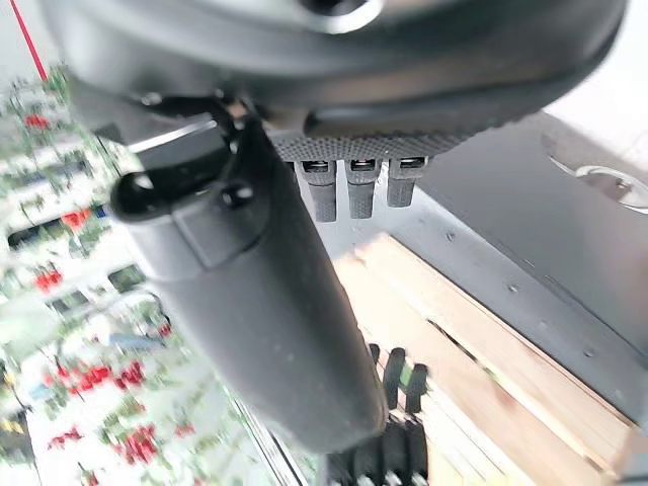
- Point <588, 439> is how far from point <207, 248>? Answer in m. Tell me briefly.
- Looks like 0.386 metres.
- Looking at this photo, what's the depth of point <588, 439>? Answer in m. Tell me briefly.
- 0.272 metres, roughly.
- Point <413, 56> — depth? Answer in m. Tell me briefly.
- Around 0.043 metres.
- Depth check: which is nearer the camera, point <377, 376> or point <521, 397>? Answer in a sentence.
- Point <377, 376> is closer.
